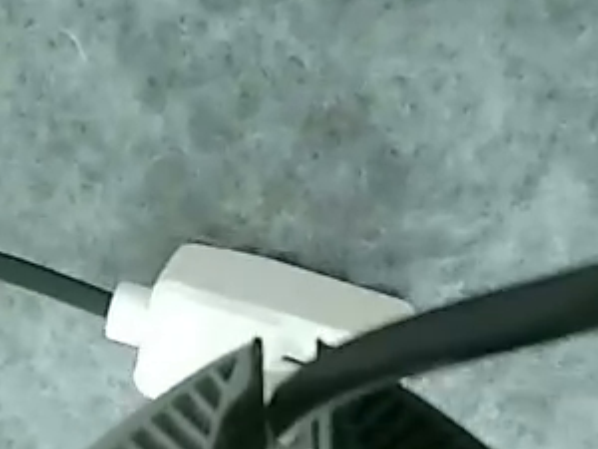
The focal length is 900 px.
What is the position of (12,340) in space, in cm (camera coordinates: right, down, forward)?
(-5.8, 2.3, 18.8)

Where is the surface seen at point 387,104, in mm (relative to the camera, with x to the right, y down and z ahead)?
(16, -22, 164)

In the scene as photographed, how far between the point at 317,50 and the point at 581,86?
0.155 feet

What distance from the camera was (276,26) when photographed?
159 millimetres

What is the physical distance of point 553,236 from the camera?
175 millimetres

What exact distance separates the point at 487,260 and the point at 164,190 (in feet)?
0.212

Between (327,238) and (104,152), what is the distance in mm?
45

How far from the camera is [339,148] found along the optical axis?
168 mm

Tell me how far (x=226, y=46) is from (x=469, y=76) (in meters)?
0.043

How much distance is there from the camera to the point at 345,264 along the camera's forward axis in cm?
18.0

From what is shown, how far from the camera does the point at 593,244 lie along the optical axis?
17.4 centimetres

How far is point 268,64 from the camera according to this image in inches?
6.36

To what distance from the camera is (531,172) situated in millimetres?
169

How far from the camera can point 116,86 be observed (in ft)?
0.542

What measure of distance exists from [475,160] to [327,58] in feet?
0.110

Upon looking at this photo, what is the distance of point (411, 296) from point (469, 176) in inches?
1.14

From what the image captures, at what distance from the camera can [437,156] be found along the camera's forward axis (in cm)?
16.8

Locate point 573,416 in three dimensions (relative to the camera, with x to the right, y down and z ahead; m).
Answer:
(0.059, 0.041, 0.191)
